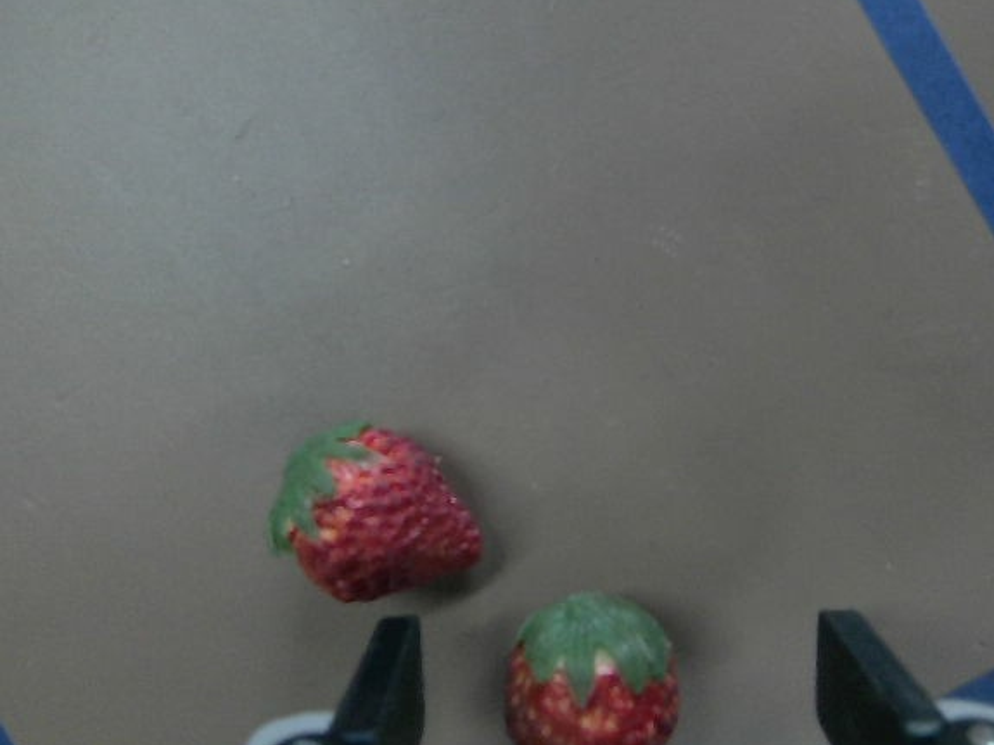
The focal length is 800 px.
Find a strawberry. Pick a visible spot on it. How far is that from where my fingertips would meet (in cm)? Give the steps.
Where the fingertips would meet: at (616, 645), depth ~ 16.0 cm
Strawberry: at (367, 510), depth ~ 13.7 cm
Forward = object depth - fingertip depth = 13.7 - 16.0 = -2.3 cm
Right of the fingertips ~ -4.4 cm
Down from the fingertips ~ -3.1 cm
Distance = sqrt(forward**2 + right**2 + down**2) = sqrt((-2.3)**2 + (-4.4)**2 + (-3.1)**2) = 5.9 cm
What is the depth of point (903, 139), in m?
0.15
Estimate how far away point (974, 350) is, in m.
0.15
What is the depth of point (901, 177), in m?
0.15
